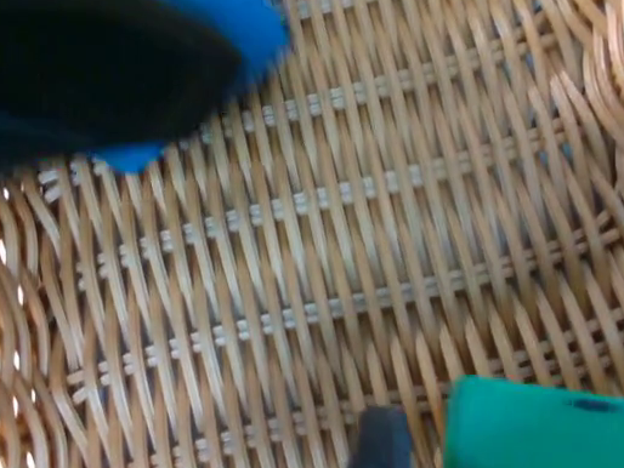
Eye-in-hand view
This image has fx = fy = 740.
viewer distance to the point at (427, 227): 17 centimetres.
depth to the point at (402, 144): 17 centimetres.
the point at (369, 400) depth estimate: 16 centimetres.
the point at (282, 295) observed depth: 17 centimetres.
